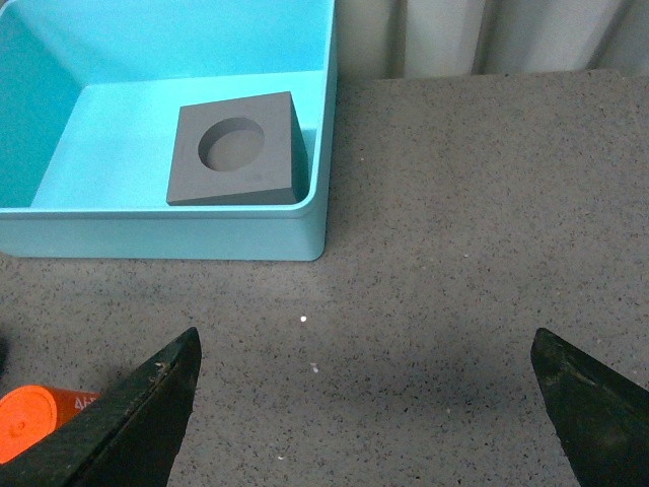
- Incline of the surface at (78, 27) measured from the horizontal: 87°
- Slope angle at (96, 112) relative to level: 1°
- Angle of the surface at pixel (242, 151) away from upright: 85°
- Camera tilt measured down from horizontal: 62°
